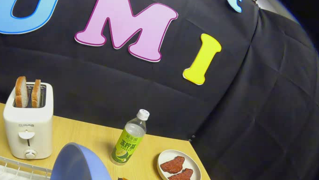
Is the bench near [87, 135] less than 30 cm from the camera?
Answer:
Nope
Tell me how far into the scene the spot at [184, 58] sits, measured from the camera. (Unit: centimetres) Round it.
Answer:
Close to 69 cm.
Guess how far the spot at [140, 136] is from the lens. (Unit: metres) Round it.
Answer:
Close to 0.38 m.
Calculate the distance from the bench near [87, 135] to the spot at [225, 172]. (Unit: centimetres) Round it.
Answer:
Approximately 88 cm.
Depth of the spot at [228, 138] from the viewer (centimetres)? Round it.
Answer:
The spot at [228, 138] sits about 87 cm away.
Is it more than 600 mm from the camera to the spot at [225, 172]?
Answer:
Yep
